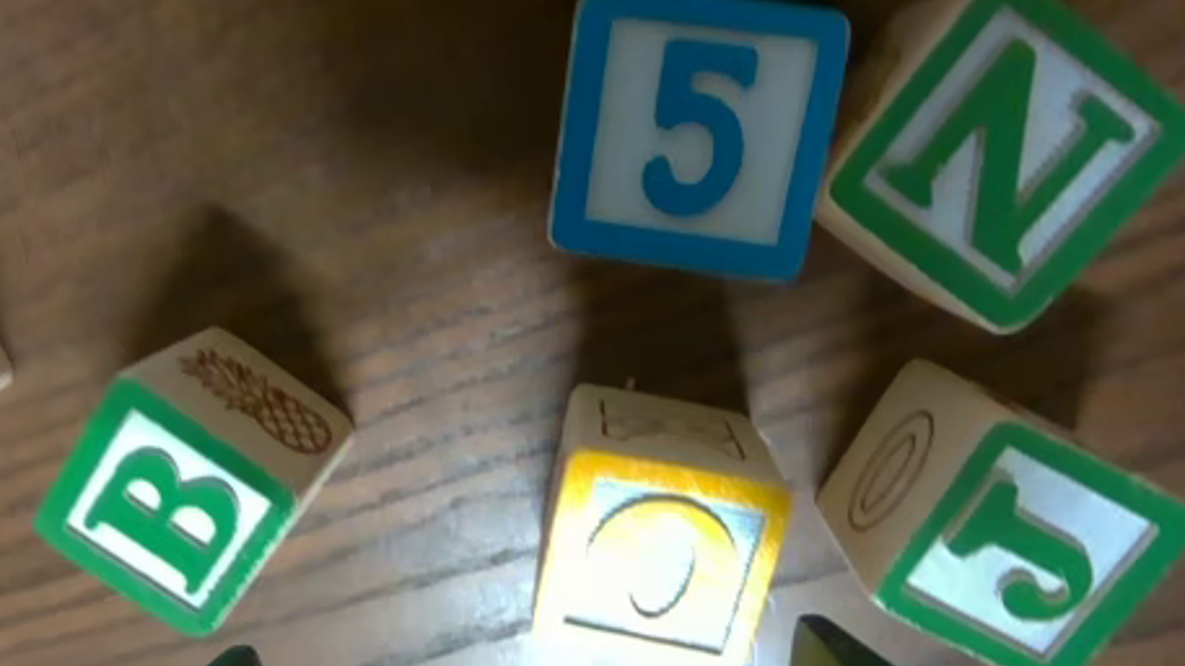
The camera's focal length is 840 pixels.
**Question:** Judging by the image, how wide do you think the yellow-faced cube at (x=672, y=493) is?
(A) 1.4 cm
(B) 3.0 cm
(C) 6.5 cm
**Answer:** (B)

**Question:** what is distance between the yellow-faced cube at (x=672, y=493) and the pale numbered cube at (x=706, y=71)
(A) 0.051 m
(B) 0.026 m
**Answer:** (A)

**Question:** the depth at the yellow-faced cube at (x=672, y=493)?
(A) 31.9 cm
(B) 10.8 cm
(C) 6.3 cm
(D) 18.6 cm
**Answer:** (B)

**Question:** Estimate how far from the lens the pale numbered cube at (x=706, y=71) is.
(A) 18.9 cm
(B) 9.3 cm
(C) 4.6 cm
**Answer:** (B)

